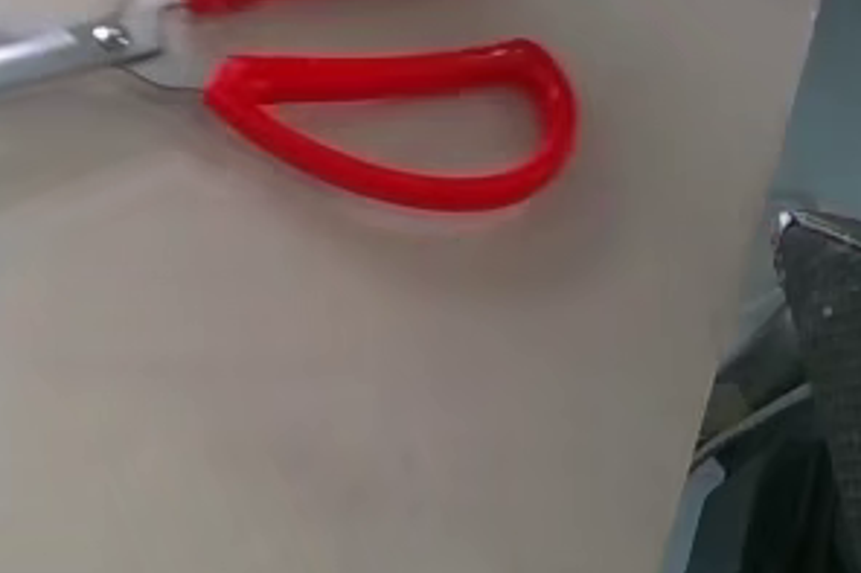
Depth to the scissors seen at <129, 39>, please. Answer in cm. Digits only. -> 24.2
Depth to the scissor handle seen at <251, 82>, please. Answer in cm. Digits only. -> 23.4
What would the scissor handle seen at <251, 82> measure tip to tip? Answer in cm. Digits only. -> 6.8
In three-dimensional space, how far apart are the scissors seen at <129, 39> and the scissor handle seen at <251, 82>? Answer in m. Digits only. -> 0.029
